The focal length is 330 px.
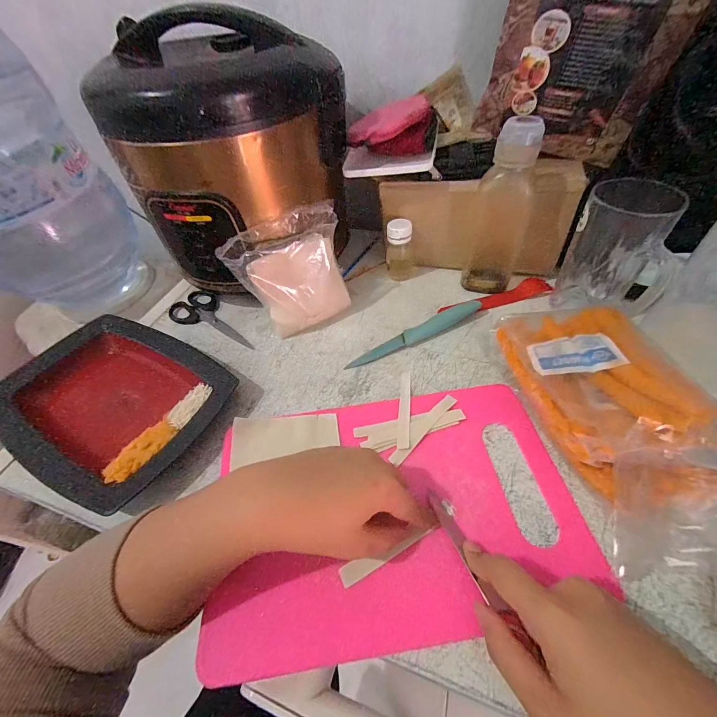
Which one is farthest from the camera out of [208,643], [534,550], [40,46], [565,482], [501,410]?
[40,46]

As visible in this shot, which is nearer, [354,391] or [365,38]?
[354,391]

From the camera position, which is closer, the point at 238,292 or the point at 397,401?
the point at 397,401

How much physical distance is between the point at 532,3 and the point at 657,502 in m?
0.451

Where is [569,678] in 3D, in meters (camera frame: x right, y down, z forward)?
(0.104, 0.158, 0.165)

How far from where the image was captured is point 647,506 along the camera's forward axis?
25.1cm

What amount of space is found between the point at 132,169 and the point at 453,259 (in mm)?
381

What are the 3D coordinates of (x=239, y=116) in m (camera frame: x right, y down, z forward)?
(-0.123, -0.251, 0.347)

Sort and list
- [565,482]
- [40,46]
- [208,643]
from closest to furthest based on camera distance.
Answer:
[208,643] → [565,482] → [40,46]

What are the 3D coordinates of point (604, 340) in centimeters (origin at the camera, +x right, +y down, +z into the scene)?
(21.9, -1.6, 29.9)

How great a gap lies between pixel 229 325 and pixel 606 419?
41.8 cm

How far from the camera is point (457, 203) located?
1.353 feet

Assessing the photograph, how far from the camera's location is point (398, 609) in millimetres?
240

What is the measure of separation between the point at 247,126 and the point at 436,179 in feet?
0.724

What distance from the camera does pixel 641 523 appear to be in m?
0.249

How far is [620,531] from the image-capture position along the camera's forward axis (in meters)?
0.250

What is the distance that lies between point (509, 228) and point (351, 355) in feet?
0.783

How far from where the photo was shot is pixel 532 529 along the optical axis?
0.261 m

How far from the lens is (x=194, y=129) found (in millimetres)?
334

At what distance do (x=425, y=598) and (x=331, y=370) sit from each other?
225mm

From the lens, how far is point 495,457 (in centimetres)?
30.0

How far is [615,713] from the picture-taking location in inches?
6.04

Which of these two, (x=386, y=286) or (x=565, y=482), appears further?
(x=386, y=286)
